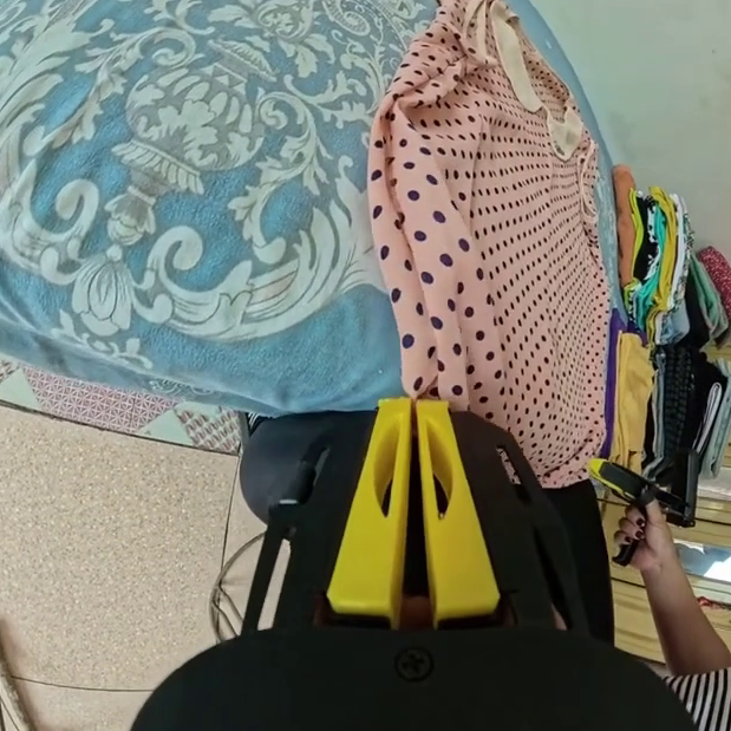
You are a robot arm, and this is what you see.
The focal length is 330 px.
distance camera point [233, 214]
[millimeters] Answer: About 169 mm from the camera.
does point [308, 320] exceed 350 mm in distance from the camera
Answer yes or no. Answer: No
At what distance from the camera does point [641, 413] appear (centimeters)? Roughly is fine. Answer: Around 85 cm.
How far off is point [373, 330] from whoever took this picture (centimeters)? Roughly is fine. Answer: 23 cm from the camera.
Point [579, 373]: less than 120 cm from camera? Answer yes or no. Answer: Yes
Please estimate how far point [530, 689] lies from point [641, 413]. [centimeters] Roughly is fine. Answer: About 121 cm, straight-line.
